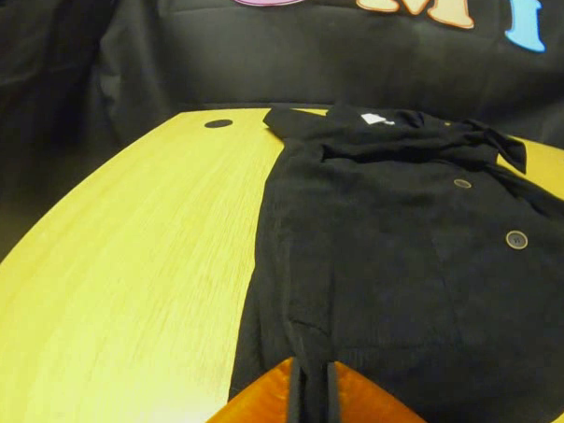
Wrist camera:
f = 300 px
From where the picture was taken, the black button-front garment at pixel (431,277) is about 0.17 meters away.
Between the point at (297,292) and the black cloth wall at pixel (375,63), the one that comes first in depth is the point at (297,292).
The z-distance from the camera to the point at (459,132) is 0.33 meters.
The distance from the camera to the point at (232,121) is 0.51 meters.
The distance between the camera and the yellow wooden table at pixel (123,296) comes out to 0.17 meters.
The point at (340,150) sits 0.33 meters from the camera.
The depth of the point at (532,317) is 0.13 meters.
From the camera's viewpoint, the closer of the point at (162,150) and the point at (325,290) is the point at (325,290).
